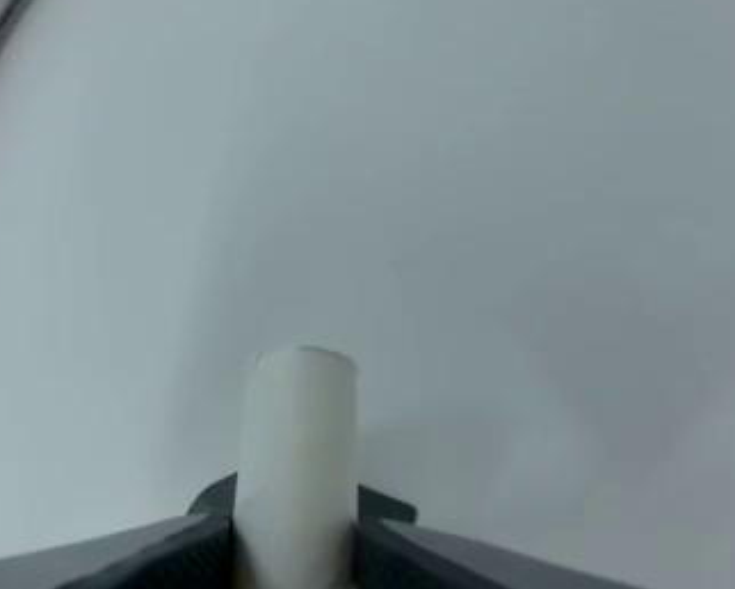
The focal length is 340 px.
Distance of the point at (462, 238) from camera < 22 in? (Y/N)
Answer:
Y
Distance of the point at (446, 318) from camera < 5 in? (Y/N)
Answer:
N
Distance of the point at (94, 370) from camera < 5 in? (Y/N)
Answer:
N
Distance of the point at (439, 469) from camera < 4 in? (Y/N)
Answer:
N
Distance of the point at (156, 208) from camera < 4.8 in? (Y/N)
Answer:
N
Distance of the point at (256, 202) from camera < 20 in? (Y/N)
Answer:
Y
